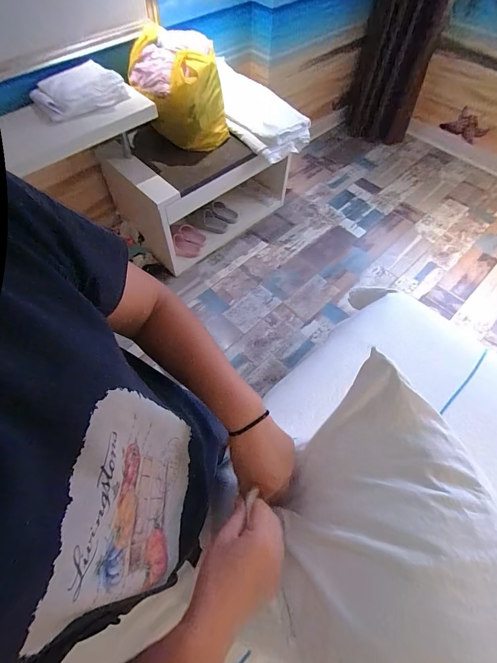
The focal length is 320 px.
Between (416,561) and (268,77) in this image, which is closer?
(416,561)

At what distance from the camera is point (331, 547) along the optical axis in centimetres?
36.0

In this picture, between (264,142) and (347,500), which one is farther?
(264,142)

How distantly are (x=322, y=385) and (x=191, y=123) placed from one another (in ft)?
3.347

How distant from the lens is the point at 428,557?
1.025 ft

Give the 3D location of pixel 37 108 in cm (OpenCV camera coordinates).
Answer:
(-63.9, -67.5, 97.2)

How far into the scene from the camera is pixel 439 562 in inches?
12.09

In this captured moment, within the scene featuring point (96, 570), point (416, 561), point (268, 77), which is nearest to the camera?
point (96, 570)

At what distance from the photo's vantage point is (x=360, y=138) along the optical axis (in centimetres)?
209.5

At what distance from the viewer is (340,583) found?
1.105ft

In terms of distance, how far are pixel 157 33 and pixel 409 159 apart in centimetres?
159.2

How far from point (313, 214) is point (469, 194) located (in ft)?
3.205

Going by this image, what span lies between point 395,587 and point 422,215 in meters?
1.991

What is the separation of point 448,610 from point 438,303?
155.1cm

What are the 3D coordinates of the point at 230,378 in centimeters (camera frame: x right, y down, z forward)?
(-2.3, 5.8, 40.2)

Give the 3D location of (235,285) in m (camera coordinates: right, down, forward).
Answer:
(-0.064, -0.225, 1.568)

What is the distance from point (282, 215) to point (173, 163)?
66.8 centimetres

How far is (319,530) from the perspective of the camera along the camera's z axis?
1.236 ft

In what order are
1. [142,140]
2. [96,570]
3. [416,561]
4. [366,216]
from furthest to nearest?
[366,216] > [142,140] > [416,561] > [96,570]

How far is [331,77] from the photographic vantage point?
1.843 meters

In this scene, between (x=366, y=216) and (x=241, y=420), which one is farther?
(x=366, y=216)

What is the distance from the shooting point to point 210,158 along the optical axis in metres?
1.289

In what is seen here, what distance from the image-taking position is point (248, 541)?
32.2 cm
